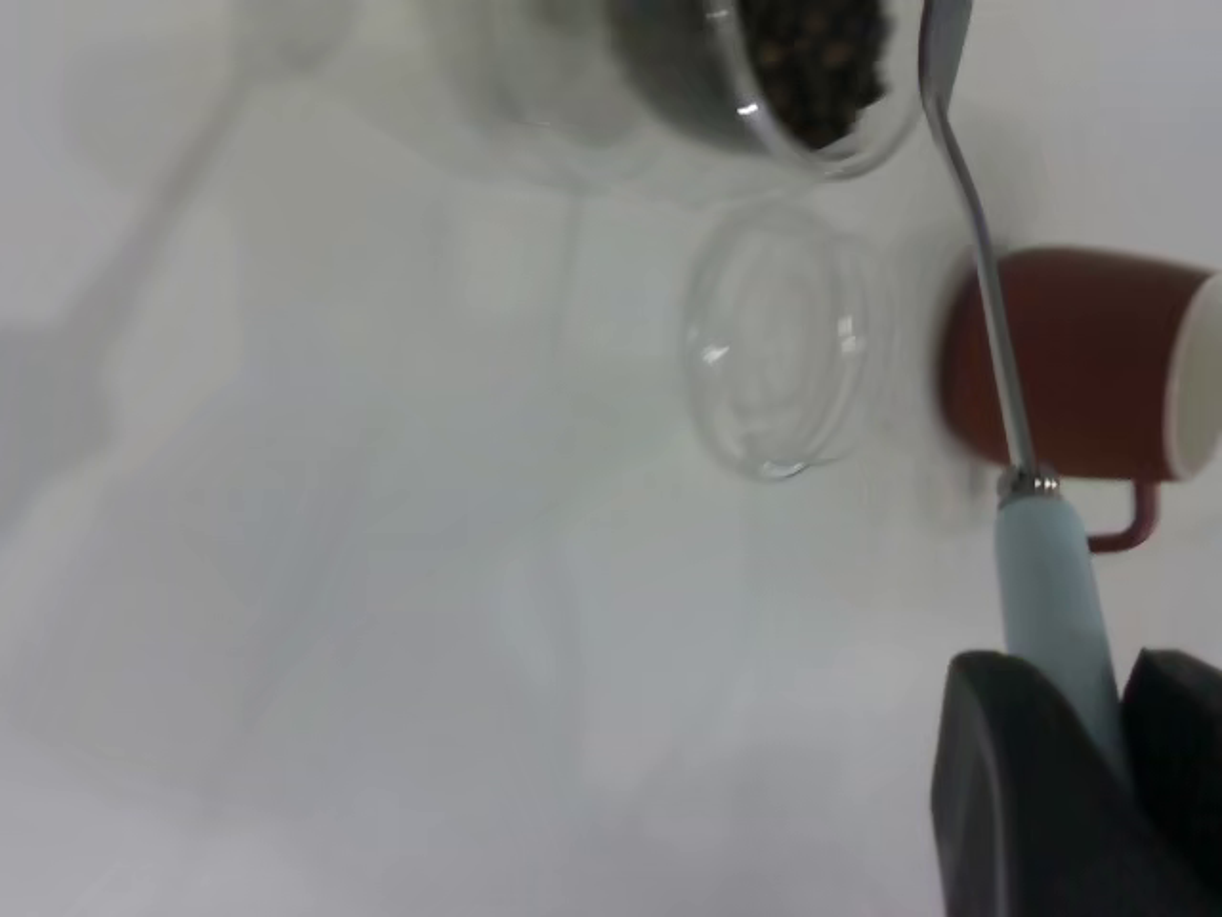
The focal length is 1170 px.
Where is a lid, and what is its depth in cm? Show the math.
Location: (772, 363)
Edge pixels: (766, 479), (799, 204)
Size in pixels = sqrt((799 - 766)^2 + (479 - 204)^2) = 277 px
Physical size: about 9.1 cm
Distance = focal length * physical size / size in pixels = 1170 * 9.1 / 277 = 38.4 cm
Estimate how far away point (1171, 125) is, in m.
0.618
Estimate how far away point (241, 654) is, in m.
0.261
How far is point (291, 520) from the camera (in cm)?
26.4
